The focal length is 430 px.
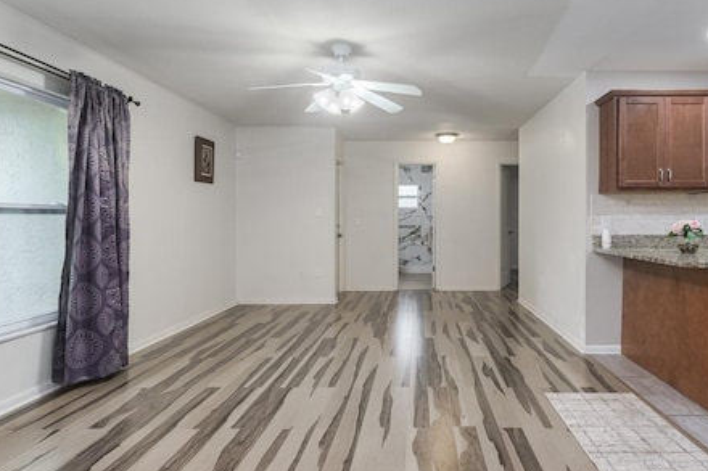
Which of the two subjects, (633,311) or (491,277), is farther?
(491,277)

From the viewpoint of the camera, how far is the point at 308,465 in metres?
2.01

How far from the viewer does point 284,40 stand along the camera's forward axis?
3.00 metres

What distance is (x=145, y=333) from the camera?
3945 mm

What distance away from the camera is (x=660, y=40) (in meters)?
2.87

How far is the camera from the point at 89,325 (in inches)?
120

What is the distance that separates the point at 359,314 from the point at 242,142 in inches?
110

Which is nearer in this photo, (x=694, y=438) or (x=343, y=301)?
(x=694, y=438)

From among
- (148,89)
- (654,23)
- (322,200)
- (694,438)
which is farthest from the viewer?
(322,200)

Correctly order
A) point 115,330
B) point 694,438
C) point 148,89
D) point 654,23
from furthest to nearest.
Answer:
point 148,89
point 115,330
point 654,23
point 694,438

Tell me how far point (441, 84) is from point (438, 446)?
9.91 feet

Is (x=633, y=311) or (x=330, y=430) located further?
(x=633, y=311)

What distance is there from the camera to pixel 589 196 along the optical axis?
11.9 ft

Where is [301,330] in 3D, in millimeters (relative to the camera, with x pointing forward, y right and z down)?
(4458, -519, 963)

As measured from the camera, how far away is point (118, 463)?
6.82 feet

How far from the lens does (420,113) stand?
4920mm

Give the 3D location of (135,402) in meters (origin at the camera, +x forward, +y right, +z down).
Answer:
(2.76, -1.33, 1.03)

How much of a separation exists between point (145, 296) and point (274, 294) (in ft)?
6.97

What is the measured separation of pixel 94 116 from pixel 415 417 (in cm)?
292

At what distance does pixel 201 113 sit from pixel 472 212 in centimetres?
405

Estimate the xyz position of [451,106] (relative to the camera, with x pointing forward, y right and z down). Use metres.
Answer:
(4.64, 1.08, -1.42)

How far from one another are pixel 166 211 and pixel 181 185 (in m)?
0.38

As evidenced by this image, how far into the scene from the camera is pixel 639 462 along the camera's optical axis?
1932 millimetres
